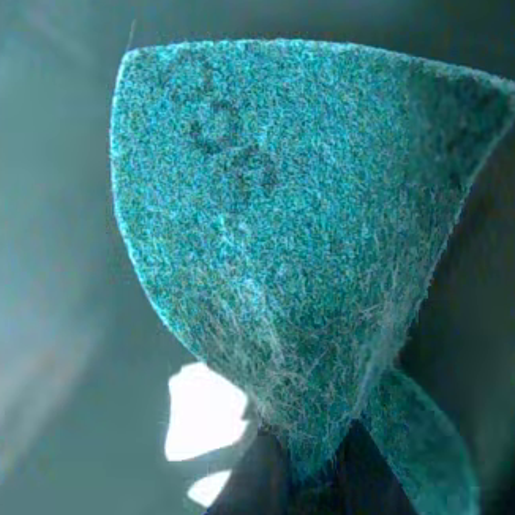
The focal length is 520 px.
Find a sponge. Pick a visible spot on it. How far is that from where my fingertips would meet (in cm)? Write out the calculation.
Where the fingertips would meet: pixel (305, 448), depth ≈ 9.5 cm
Sponge: pixel (302, 147), depth ≈ 7.9 cm
Forward = object depth - fingertip depth = 7.9 - 9.5 = -1.6 cm
Right of the fingertips ≈ 0.0 cm
Down from the fingertips ≈ -5.2 cm
Straight-line distance = √(forward² + right² + down²) = √((-1.6)² + 0.0² + (-5.2)²) = 5.4 cm
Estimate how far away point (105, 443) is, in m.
0.128
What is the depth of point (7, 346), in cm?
12.7
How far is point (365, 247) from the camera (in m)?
0.079
